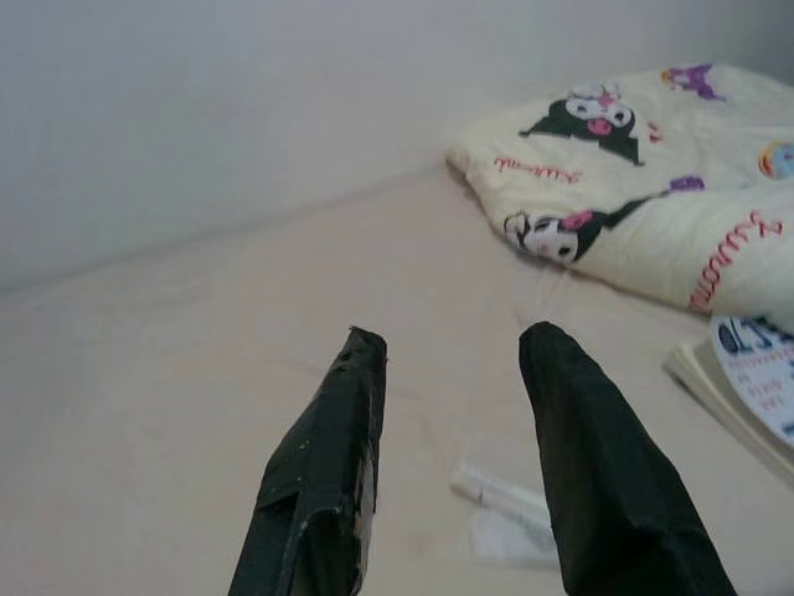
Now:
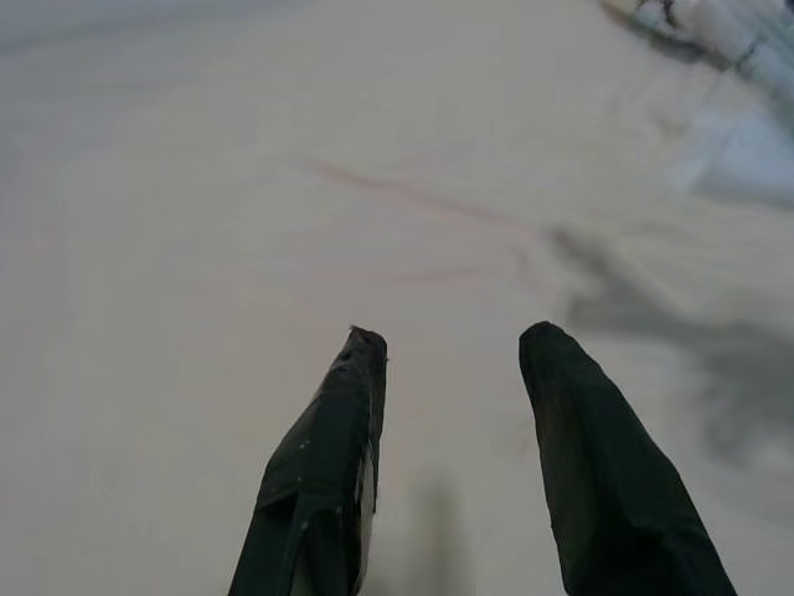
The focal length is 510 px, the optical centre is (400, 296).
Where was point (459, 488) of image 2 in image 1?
[380, 573]
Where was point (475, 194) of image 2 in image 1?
[398, 376]
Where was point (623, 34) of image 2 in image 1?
[500, 246]
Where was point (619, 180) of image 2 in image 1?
[488, 361]
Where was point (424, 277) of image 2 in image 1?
hidden
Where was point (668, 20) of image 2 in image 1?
[521, 243]
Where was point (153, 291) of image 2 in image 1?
[192, 459]
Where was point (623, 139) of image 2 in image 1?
[493, 330]
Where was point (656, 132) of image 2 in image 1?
[514, 324]
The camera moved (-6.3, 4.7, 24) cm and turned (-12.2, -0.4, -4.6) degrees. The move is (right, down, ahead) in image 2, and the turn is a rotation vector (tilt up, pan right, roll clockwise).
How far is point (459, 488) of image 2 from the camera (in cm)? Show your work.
Match in image 1: (380, 573)
Lens distortion: small
Without the rotation = (380, 573) rotated by (12.2, 0.4, 4.6) degrees = (369, 443)
Parallax in x = 369 − 459 = -90 px
Pixels from centre = 369 − 400 = -31 px
Depth = (focal length × move right − pixels from centre × move ahead) ÷ parallax = (510 × (-6.3) − (-31) × 24) ÷ (-90) = (-3213 − (-744)) ÷ (-90) = -2469 ÷ (-90) = 27.4 cm
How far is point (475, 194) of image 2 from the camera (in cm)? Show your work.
Match in image 1: (398, 376)
Lens distortion: small
Without the rotation = (398, 376) rotated by (12.2, 0.4, 4.6) degrees = (400, 267)
Parallax in x = 400 − 475 = -75 px
Pixels from centre = 400 − 400 = 0 px
Depth = (focal length × move right − pixels from centre × move ahead) ÷ parallax = (510 × (-6.3) − 0 × 24) ÷ (-75) = (-3213 − 0) ÷ (-75) = -3213 ÷ (-75) = 42.8 cm
